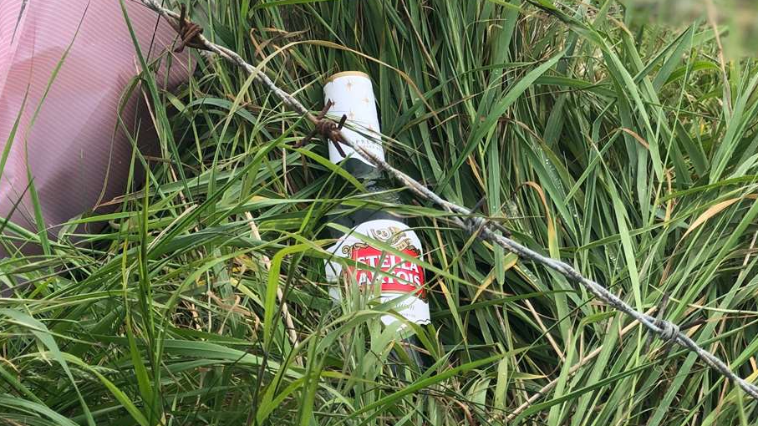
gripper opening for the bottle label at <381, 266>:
6.7cm.
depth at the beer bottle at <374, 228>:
104.7cm.
